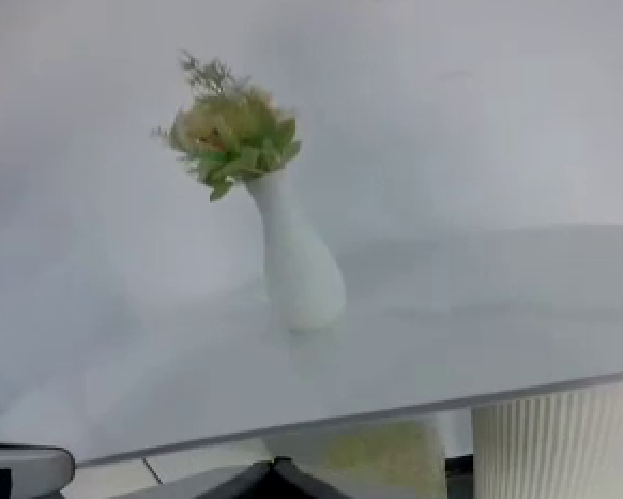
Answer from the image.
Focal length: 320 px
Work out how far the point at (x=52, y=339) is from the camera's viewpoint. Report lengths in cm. 93.6
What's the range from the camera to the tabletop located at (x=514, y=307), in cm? 26.4
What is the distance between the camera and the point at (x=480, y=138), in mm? 645
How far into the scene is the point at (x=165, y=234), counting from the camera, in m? 0.789
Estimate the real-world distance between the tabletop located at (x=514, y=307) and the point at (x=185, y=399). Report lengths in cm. 32.4
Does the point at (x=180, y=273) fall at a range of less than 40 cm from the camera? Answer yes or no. no
